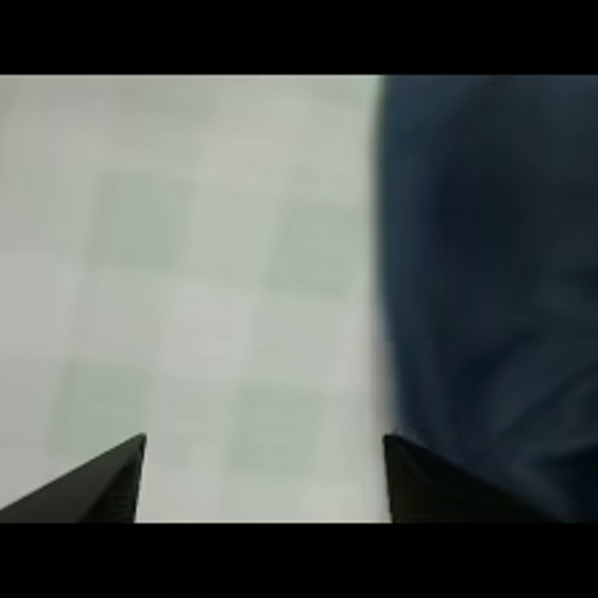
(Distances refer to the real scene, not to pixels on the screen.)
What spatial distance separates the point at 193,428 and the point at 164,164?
12.1cm

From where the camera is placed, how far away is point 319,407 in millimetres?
291

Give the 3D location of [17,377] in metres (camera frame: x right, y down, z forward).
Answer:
(-0.108, 0.020, 0.273)

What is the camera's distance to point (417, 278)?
0.292m

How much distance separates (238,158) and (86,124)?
0.068 m

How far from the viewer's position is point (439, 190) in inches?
11.41

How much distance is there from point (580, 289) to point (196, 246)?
0.189 metres

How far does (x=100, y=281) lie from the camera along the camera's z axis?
0.274 metres

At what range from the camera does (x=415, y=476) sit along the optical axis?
0.168 metres

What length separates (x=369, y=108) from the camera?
0.918ft

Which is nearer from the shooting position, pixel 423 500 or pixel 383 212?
pixel 423 500

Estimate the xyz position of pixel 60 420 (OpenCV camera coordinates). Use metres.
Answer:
(-0.090, 0.040, 0.277)

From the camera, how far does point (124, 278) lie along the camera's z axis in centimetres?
27.5

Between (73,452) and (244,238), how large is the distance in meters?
0.125

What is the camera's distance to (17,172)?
26.6cm

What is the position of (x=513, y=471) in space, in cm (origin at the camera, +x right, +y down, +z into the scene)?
(12.5, 6.9, 30.2)

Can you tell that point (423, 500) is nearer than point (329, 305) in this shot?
Yes

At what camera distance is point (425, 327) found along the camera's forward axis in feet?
0.966

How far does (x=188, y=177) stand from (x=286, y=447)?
133 mm

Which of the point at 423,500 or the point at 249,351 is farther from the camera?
the point at 249,351

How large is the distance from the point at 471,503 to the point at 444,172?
0.629 ft
